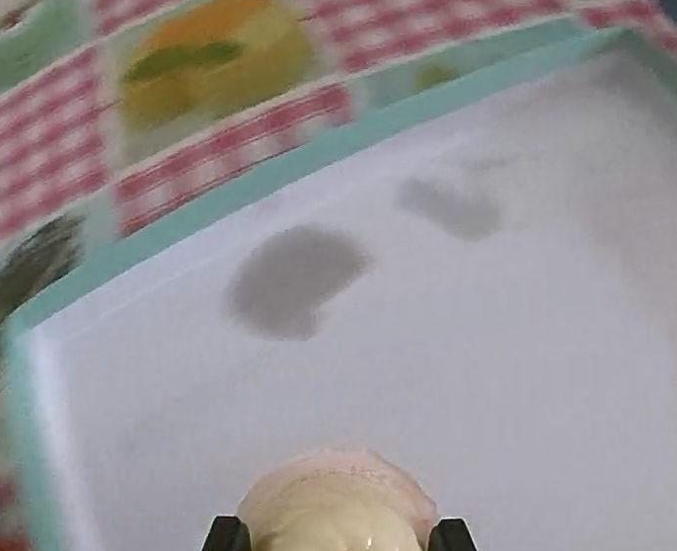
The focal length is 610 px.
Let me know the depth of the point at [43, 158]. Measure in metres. ~0.306 m
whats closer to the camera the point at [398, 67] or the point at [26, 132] the point at [398, 67]
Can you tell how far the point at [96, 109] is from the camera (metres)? ~0.313 m
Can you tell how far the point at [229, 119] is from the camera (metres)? ~0.281 m
